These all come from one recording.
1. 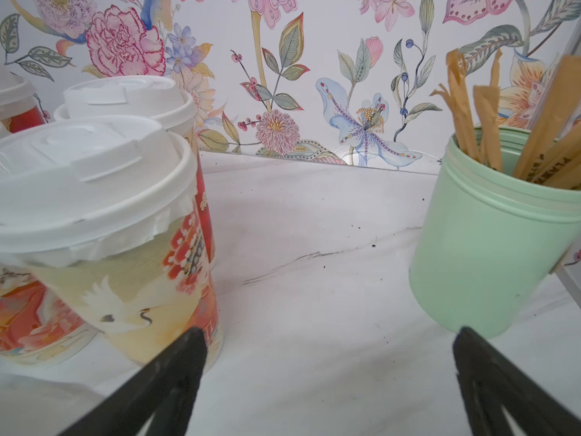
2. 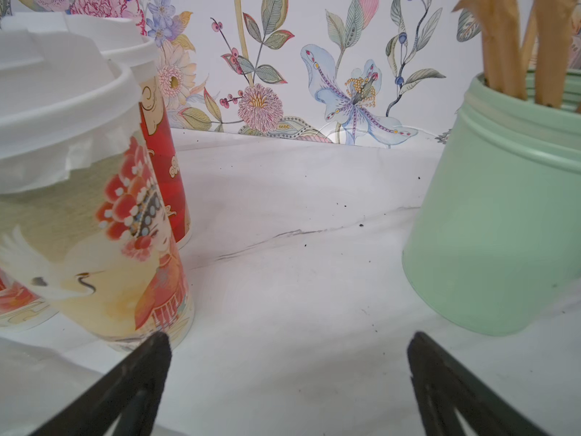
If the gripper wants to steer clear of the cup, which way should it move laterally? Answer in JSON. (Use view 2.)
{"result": "right"}
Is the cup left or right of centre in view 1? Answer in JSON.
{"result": "left"}
